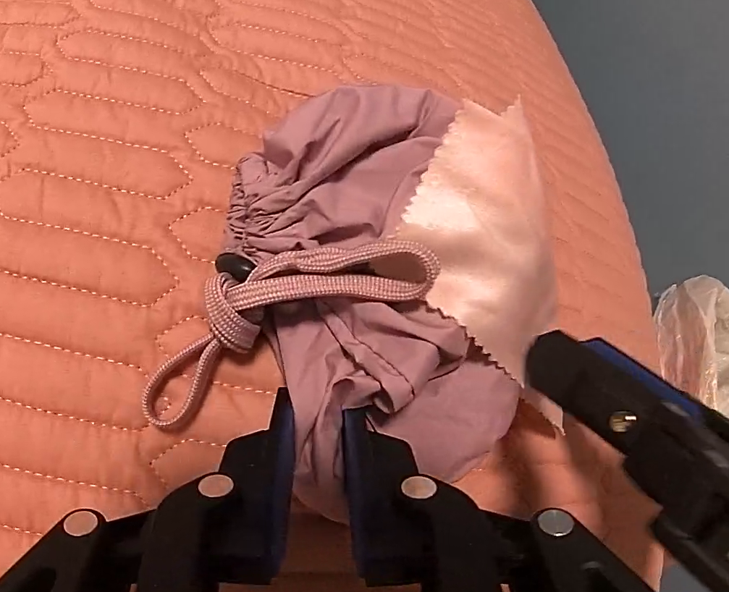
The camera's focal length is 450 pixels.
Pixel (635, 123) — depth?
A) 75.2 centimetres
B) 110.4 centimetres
A
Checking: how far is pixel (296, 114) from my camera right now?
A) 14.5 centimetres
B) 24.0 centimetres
A
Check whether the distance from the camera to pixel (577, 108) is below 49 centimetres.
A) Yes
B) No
A
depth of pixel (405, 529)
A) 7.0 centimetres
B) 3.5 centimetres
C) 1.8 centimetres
A
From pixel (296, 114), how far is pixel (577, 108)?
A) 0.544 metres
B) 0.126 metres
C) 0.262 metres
C
